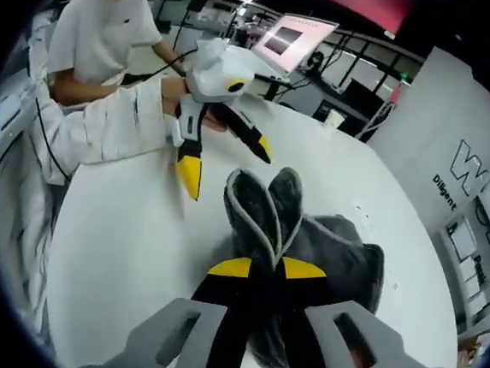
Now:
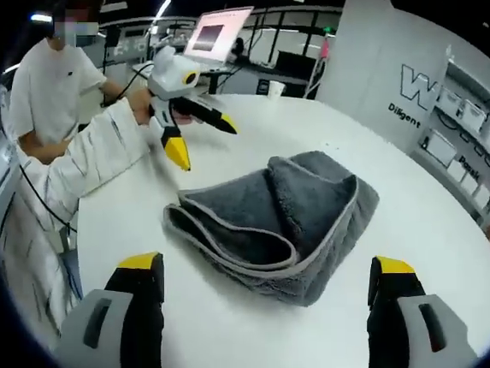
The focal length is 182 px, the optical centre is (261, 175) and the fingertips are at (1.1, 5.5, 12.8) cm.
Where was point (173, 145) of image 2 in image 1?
[185, 166]
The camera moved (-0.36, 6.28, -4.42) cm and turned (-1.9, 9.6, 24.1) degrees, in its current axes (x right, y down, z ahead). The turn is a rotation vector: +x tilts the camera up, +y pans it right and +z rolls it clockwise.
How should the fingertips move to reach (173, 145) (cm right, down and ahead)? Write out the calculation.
Match in image 1: (185, 166)
Lens distortion: small
Without the rotation = (185, 166) rotated by (1.9, -9.6, -24.1) degrees = (149, 200)
Parallax in y = 200 − 145 = 55 px
Pixels from centre = 200 − 175 = 25 px
Depth = (focal length × move down − pixels from centre × move ahead) / parallax = (182 × 6.28 − 25 × (-4.42)) / 55 = (1142.96 − (-110.5)) / 55 = 1253.46 / 55 = 22.8 cm
Right of the camera ≈ -12.2 cm
Down from the camera ≈ -4.1 cm
From the fingertips = (right, down, depth) − fingertips = (-12.2, -4.1, 22.8) − (1.1, 5.5, 12.8) = (-13.3, -9.6, 10.0) cm
If I closed now, would that point be between the fingertips? no
